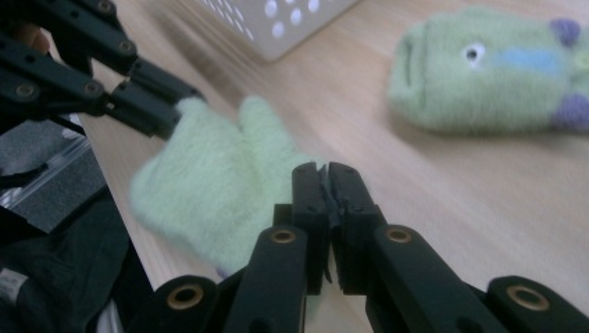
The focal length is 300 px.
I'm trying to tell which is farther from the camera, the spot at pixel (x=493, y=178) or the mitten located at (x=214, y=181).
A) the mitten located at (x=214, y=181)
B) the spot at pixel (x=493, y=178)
B
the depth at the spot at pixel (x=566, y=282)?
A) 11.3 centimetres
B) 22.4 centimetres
A
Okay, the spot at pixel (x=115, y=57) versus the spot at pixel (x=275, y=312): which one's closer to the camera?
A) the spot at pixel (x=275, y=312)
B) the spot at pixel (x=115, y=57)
A
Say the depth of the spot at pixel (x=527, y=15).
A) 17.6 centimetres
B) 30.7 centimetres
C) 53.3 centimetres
A
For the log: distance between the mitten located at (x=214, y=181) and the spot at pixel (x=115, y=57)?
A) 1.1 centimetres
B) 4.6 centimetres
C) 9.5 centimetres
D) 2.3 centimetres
C
